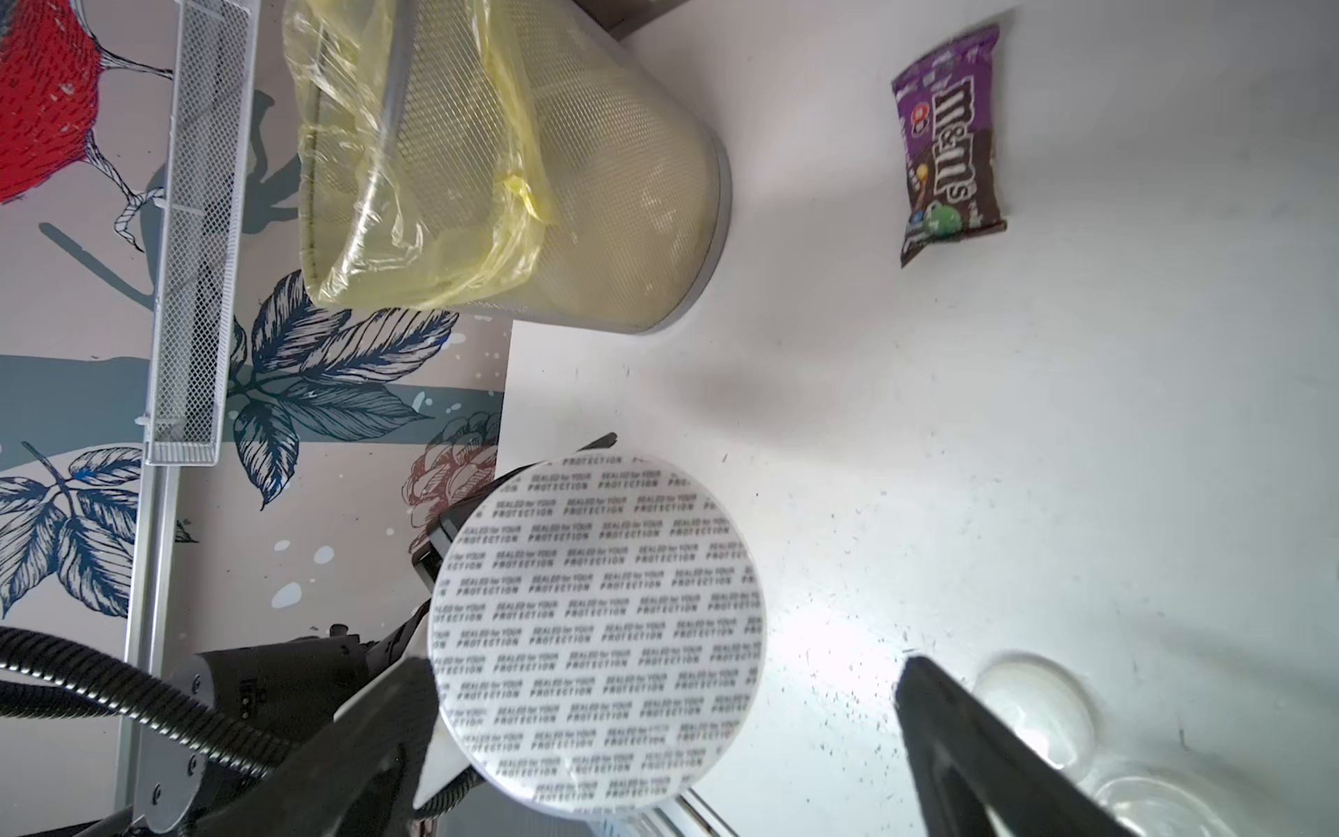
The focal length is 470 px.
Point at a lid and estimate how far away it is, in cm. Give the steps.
Pixel: (598, 626)
Edge pixels: (429, 635), (764, 635)
Apparent size = 764 - 429 = 335 px
Physical size: about 8.3 cm
Depth = focal length * physical size / apparent size = 470 * 8.3 / 335 = 11.6 cm
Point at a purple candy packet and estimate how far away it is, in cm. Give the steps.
Pixel: (949, 144)
Edge pixels: (945, 42), (951, 240)
Apparent size = sqrt((951 - 945)^2 + (240 - 42)^2) = 198 px
Physical size: about 12.1 cm
Depth = focal length * physical size / apparent size = 470 * 12.1 / 198 = 28.7 cm
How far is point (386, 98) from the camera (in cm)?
22.0
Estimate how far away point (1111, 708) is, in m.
0.242
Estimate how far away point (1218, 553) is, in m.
0.219
